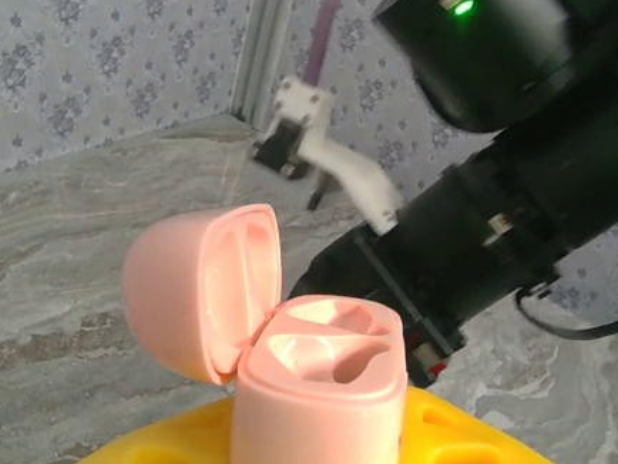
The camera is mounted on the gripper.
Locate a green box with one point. Can't see any green box
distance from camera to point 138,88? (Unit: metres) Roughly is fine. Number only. 0.68
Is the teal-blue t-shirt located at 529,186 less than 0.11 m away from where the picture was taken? Teal-blue t-shirt not visible
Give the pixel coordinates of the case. 312,427
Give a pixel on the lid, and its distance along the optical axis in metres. 200,306, 0.06 m
